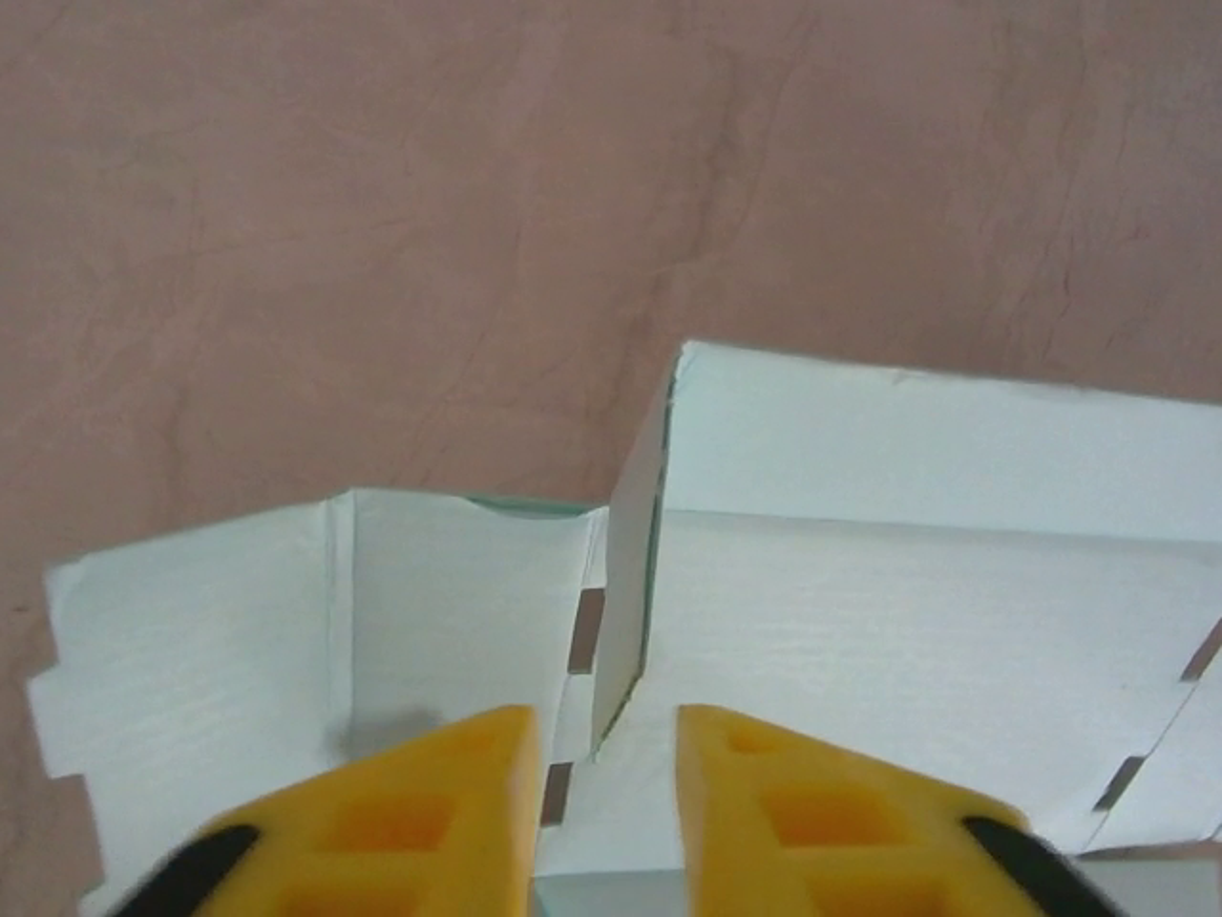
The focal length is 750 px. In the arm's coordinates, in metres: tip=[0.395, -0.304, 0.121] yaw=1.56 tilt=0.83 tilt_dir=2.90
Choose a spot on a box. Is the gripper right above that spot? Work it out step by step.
Box: at (917, 612)
Where the gripper would land: (507, 739)
Offset right in the picture ≈ 0.071 m
Offset up in the picture ≈ 0.023 m
Picture right, in the arm's axes = (cos(yaw), sin(yaw)) = (cos(1.56), sin(1.56)) = (0.011, 1.000)
Picture up, in the arm's axes = (-sin(yaw), cos(yaw)) = (-1.000, 0.011)
Move = offset right * picture right + offset up * picture up = 0.071 * (0.011, 1.000) + 0.023 * (-1.000, 0.011) = (-0.022, 0.071) m
Goal = tip + move = (0.395, -0.304) + (-0.022, 0.071) = (0.373, -0.233) m
Distance to move = sqrt((-0.022)^2 + 0.071^2) = 0.074 m
Lined up (within 0.02 m)? 0.074 >= 0.02, so no
